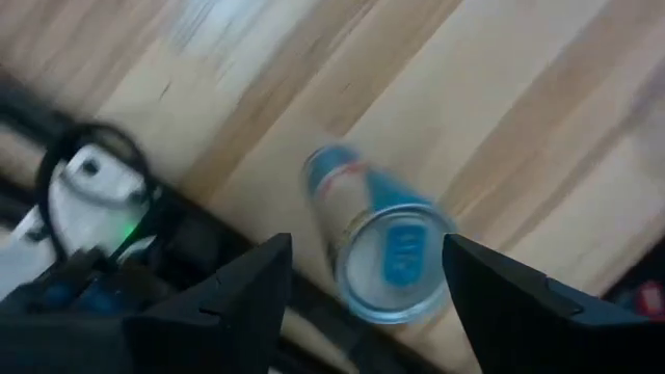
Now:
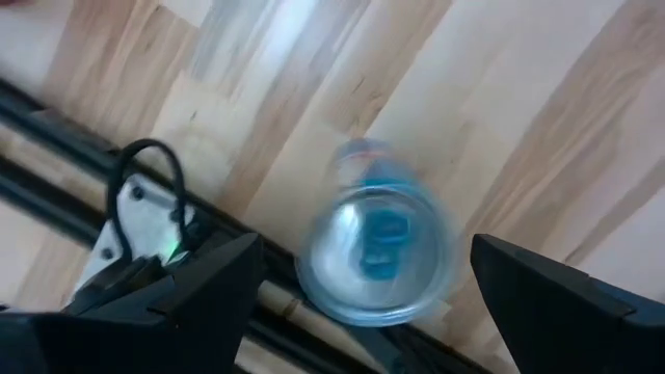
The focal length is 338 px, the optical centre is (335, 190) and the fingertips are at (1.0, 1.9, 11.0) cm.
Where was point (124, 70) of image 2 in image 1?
[82, 21]
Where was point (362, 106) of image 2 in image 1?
[346, 107]
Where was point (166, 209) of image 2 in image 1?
[125, 189]
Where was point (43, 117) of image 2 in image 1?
out of view
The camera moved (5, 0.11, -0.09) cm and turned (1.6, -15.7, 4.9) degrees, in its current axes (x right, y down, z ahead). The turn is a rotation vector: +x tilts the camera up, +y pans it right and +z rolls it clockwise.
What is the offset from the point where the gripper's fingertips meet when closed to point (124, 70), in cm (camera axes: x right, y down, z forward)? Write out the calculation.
Match in image 1: (82, 21)
Lens distortion: small
Without the rotation = (82, 21) rotated by (-1.6, 15.7, -4.9) degrees = (196, 71)
Disparity in x = 196 - 124 = 72 px
Pixels from centre = 196 - 335 = -139 px
Depth = (focal length * move right - pixels from centre * move ahead) / disparity = (338 * 5 - (-139) * (-0.09)) / 72 = (1690 - 12.51) / 72 = 1677.49 / 72 = 23.3 cm
Right of the camera ≈ -14.8 cm
Down from the camera ≈ -8.4 cm
From the fingertips = (right, down, depth) - fingertips = (-14.8, -8.4, 23.3) - (1.0, 1.9, 11.0) = (-15.8, -10.3, 12.3) cm
Between the fingers? no
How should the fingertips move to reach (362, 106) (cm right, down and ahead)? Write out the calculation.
Match in image 1: (346, 107)
Lens distortion: small
Without the rotation = (346, 107) rotated by (-1.6, 15.7, -4.9) degrees = (434, 109)
Disparity in x = 434 - 362 = 72 px
Pixels from centre = 434 - 335 = 99 px
Depth = (focal length * move right - pixels from centre * move ahead) / disparity = (338 * 5 - 99 * (-0.09)) / 72 = (1690 - (-8.91)) / 72 = 1698.91 / 72 = 23.6 cm
Right of the camera = (x - centre x) * depth / focal length = (362 - 335) * 23.6 / 338 = 1.9 cm
Down from the camera = (y - centre y) * depth / focal length = (106 - 190) * 23.6 / 338 = -5.9 cm
From the fingertips = (right, down, depth) - fingertips = (1.9, -5.9, 23.6) - (1.0, 1.9, 11.0) = (0.9, -7.8, 12.6) cm
Between the fingers? no
